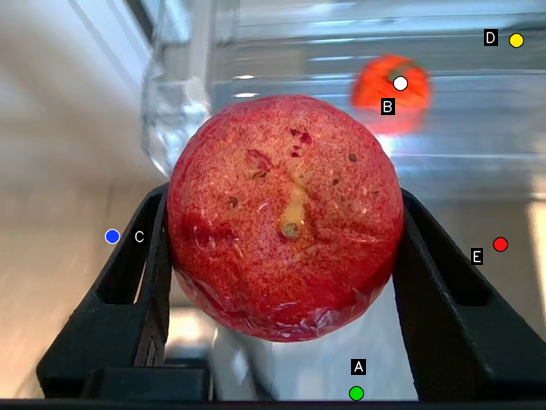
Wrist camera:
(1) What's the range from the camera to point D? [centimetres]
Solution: 50.3
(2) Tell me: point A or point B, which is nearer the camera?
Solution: point B
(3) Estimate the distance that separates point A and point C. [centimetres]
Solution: 90.3
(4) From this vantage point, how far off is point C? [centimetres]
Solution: 124.9
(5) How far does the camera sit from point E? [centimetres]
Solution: 118.0
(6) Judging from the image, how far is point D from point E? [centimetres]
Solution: 84.4
